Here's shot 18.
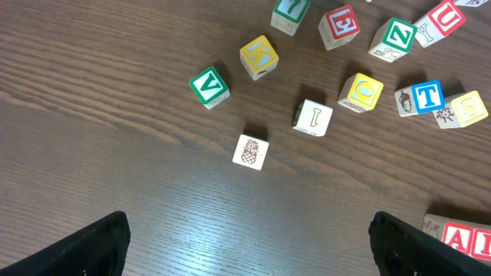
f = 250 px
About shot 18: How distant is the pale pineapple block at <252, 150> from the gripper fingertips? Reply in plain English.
About 6.2 inches from the pale pineapple block at <252, 150>.
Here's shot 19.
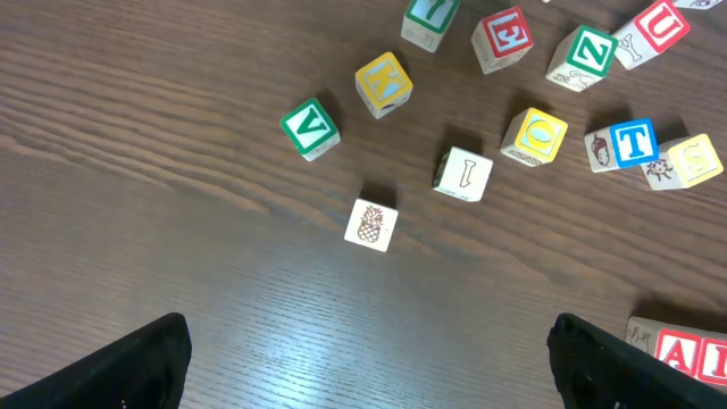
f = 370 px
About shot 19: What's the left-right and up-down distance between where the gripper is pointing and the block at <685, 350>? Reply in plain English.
Slide 8.6 inches right and 5.0 inches down.
